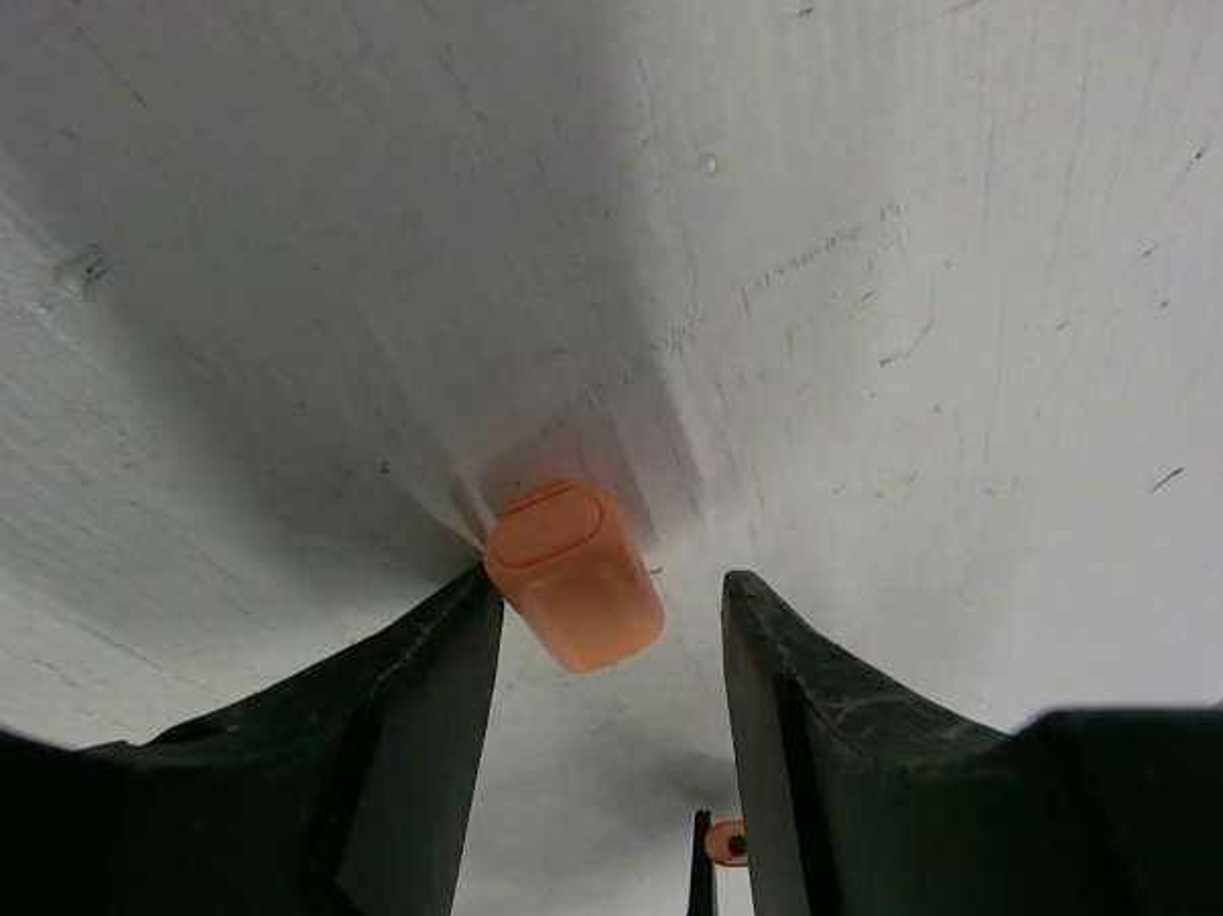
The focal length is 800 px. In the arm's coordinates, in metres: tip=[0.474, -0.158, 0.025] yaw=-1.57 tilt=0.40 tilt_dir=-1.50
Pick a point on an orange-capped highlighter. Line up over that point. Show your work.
Orange-capped highlighter: pixel (561, 557)
Where the gripper would land: (606, 578)
Offset right in the image ~ -0.011 m
Offset up in the image ~ 0.024 m
Image right, in the arm's axes = (cos(yaw), sin(yaw)) = (cos(-1.57), sin(-1.57)) = (0.001, -1.000)
Image up, in the arm's axes = (-sin(yaw), cos(yaw)) = (1.000, 0.001)
Move = offset right * image right + offset up * image up = -0.011 * (0.001, -1.000) + 0.024 * (1.000, 0.001) = (0.024, 0.011) m
New position = tip + move = (0.474, -0.158) + (0.024, 0.011) = (0.498, -0.147) m
Length of the move = sqrt(0.024**2 + 0.011**2) = 0.026 m
Lined up before the move (within 0.02 m)? 0.026 >= 0.02, so no
